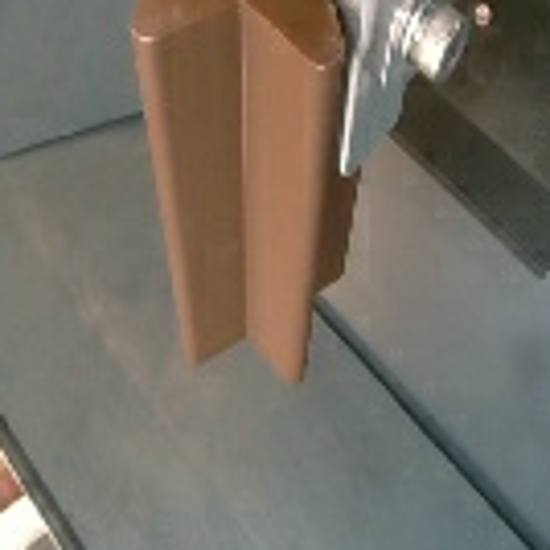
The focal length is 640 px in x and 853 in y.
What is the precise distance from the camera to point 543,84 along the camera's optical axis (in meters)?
0.380

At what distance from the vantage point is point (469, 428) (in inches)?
17.47

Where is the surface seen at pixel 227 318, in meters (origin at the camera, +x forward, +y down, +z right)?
(0.164, 0.008, -0.012)

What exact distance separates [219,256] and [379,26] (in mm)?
58

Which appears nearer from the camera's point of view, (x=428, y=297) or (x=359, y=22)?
(x=359, y=22)

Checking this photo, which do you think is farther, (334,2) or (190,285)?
(190,285)

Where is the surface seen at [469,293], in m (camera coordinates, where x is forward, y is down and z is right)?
(0.429, 0.008, 0.129)

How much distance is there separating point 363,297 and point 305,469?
9.9 centimetres

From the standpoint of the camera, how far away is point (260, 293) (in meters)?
0.158

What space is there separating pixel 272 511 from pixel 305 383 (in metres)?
0.068

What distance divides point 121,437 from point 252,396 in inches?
3.68

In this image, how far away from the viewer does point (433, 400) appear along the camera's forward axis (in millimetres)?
453

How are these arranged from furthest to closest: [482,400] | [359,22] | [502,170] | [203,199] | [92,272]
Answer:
[92,272] → [482,400] → [502,170] → [203,199] → [359,22]

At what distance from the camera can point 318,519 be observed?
1.422 feet

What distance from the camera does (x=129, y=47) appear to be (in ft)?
1.629

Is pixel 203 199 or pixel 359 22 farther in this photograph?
pixel 203 199

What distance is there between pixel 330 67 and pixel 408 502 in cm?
36.7

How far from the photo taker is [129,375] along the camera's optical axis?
46.6cm

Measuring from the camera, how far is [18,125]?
517mm

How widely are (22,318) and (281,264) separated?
388 mm

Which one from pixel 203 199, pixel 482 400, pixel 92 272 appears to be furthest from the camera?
pixel 92 272

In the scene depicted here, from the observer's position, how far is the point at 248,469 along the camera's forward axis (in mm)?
444

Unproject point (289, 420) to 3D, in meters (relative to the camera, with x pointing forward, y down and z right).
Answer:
(0.453, 0.074, 0.010)
